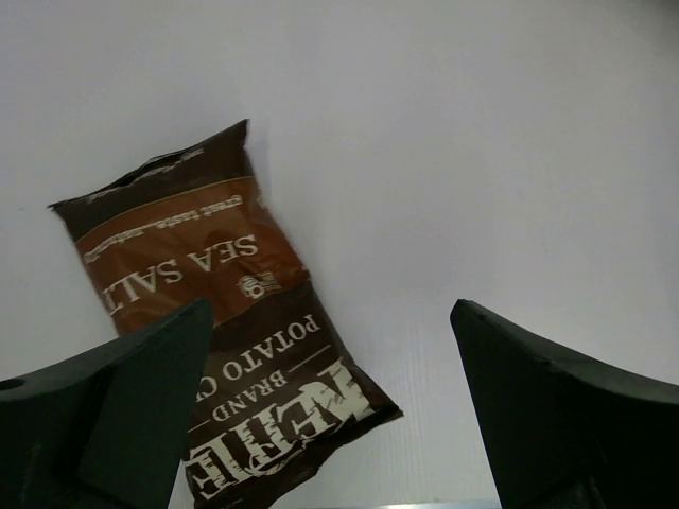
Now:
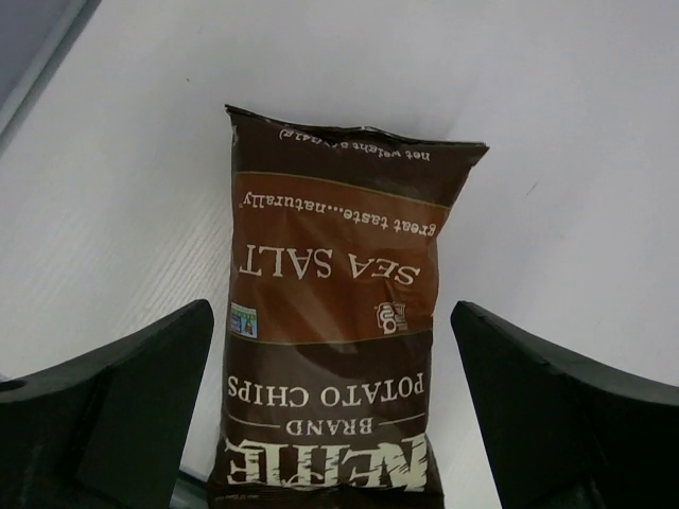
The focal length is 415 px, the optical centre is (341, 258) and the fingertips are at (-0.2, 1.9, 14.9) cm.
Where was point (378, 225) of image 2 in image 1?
[190, 219]
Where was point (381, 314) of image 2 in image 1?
[244, 286]
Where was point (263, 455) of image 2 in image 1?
[213, 454]
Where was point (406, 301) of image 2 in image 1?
[268, 267]
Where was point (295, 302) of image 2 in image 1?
[160, 312]
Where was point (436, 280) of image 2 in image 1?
[282, 236]
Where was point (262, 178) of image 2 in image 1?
[88, 237]
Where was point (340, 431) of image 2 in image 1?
[259, 395]
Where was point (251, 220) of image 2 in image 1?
[97, 271]
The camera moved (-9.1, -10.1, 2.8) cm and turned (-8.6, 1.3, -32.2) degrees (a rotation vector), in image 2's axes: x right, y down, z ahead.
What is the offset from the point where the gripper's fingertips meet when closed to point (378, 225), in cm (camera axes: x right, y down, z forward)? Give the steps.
In image 1: (190, 219)
Lens distortion: small
Corrected for the turn = (190, 219) rotated by (8.6, -1.3, 32.2) degrees = (237, 76)
Parallax in y = 76 - 225 = -149 px
Pixels from centre = 76 - 258 = -182 px
Depth = (focal length * move down - pixels from centre * move ahead) / parallax = (415 * (-10.1) - (-182) * 2.8) / (-149) = (-4191.5 - (-509.6)) / (-149) = -3681.9 / (-149) = 24.7 cm
Right of the camera = (x - centre x) * depth / focal length = (378 - 341) * 24.7 / 415 = 2.2 cm
Down from the camera = (y - centre y) * depth / focal length = (225 - 258) * 24.7 / 415 = -2.0 cm
From the fingertips = (right, down, depth) - fingertips = (2.2, -2.0, 24.7) - (-0.2, 1.9, 14.9) = (2.4, -3.9, 9.8) cm
Is that point where the fingertips would close? no
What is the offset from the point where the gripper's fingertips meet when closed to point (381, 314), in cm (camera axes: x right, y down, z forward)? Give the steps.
In image 1: (244, 286)
Lens distortion: small
Corrected for the turn = (244, 286) rotated by (8.6, -1.3, 32.2) degrees = (251, 167)
Parallax in y = 167 - 314 = -147 px
Pixels from centre = 167 - 258 = -91 px
Depth = (focal length * move down - pixels from centre * move ahead) / parallax = (415 * (-10.1) - (-91) * 2.8) / (-147) = (-4191.5 - (-254.8)) / (-147) = -3936.7 / (-147) = 26.8 cm
Right of the camera = (x - centre x) * depth / focal length = (381 - 341) * 26.8 / 415 = 2.6 cm
Down from the camera = (y - centre y) * depth / focal length = (314 - 258) * 26.8 / 415 = 3.6 cm
From the fingertips = (right, down, depth) - fingertips = (2.6, 3.6, 26.8) - (-0.2, 1.9, 14.9) = (2.8, 1.7, 11.9) cm
Is that point where the fingertips would close? no
